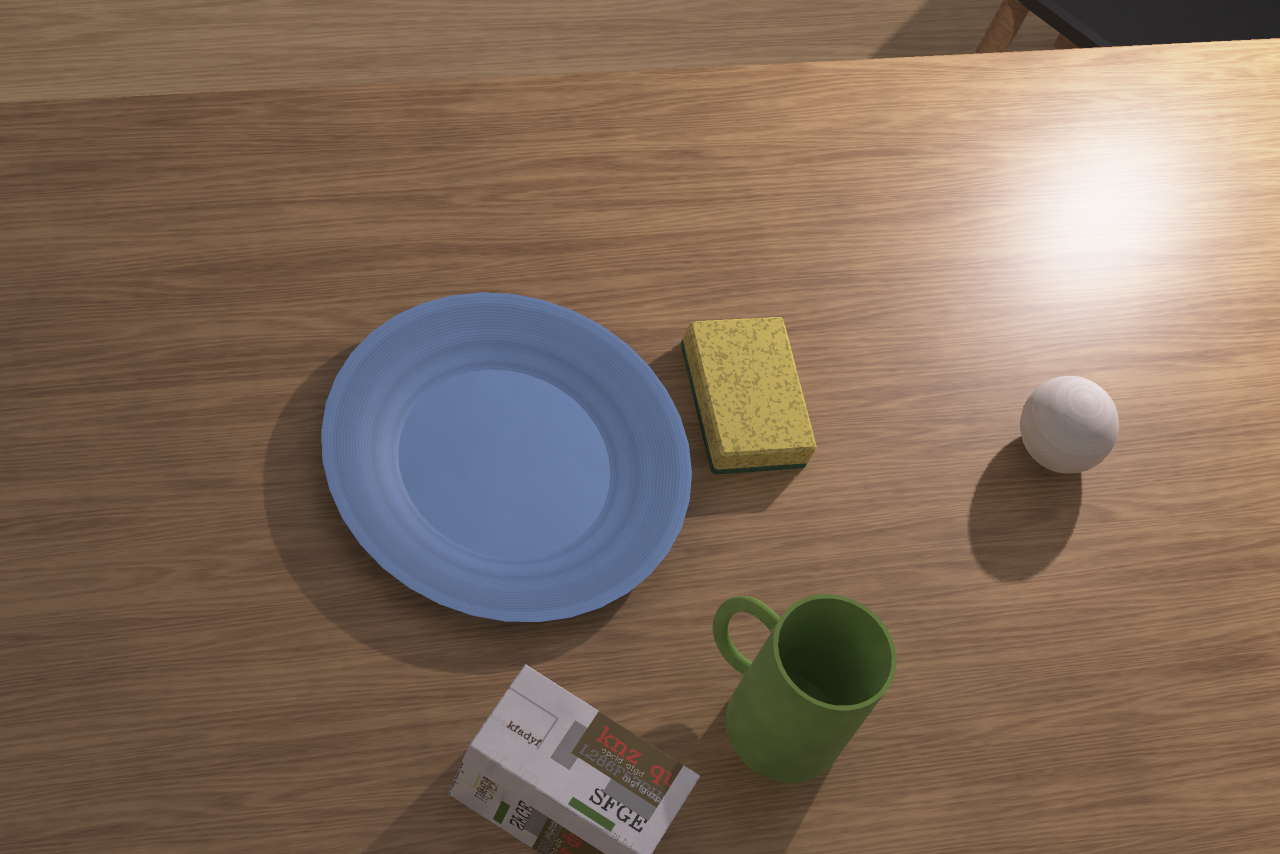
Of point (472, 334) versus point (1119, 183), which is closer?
point (472, 334)

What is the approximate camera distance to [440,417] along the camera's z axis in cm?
182.8

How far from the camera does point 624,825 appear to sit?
1.636 m

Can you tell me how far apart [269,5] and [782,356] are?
1.363 m

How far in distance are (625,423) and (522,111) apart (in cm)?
26.2

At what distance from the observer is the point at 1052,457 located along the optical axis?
1.886m

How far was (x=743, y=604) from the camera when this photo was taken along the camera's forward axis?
171.0 centimetres

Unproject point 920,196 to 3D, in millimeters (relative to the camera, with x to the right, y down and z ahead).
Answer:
(203, -167, 2018)

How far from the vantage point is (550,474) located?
5.991ft

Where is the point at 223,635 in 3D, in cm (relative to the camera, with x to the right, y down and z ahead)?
(-25.6, 12.8, 172.0)

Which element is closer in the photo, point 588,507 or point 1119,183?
point 588,507

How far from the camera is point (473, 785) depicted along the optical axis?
1675 mm

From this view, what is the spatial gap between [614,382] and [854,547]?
0.636ft

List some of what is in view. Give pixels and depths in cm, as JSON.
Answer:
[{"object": "sponge", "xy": [747, 395], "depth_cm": 186.4}, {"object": "plate", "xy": [506, 457], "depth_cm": 182.5}]

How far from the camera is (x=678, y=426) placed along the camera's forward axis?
1851 millimetres

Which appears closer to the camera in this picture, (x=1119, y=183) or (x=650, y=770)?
(x=650, y=770)

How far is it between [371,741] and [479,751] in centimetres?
9.8

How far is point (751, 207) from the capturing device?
197.8 cm
